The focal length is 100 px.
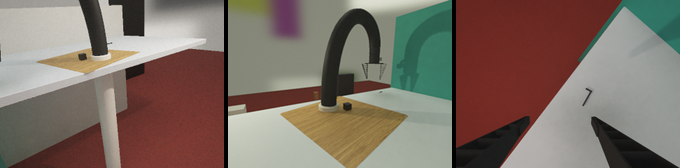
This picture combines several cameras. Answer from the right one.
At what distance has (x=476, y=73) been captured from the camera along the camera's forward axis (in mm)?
1092

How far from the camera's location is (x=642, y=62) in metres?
0.201

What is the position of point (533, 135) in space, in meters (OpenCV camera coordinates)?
(-0.082, 0.122, 0.223)

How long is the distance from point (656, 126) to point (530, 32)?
1215 mm

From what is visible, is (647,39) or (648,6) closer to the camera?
(648,6)

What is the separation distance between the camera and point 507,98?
44.31 inches

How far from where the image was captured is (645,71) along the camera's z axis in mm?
203

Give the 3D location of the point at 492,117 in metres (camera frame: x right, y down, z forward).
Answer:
(-0.913, 0.411, 1.156)

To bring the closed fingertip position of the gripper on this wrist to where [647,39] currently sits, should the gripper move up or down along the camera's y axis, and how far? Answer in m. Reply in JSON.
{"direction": "up", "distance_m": 0.139}

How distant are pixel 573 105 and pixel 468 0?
1.610 metres

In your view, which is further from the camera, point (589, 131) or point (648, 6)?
point (589, 131)

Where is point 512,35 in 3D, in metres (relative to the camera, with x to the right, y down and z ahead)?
(-0.607, -0.531, 1.040)

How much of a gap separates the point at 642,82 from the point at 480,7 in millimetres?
1575

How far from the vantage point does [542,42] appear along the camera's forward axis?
104.7 centimetres

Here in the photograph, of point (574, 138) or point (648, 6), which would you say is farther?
point (574, 138)

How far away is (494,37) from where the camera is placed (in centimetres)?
104.4

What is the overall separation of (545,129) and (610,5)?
1.312m

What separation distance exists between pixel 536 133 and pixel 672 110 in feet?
1.026

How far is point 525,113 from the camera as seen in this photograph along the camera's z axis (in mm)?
1147

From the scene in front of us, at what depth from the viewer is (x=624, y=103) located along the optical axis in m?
0.212

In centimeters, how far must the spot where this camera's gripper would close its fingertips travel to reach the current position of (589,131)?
12.9

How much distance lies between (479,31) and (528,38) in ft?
1.750

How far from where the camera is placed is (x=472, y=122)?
1.165 meters

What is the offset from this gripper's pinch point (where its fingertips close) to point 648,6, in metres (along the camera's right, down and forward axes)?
(0.147, -0.179, 0.037)
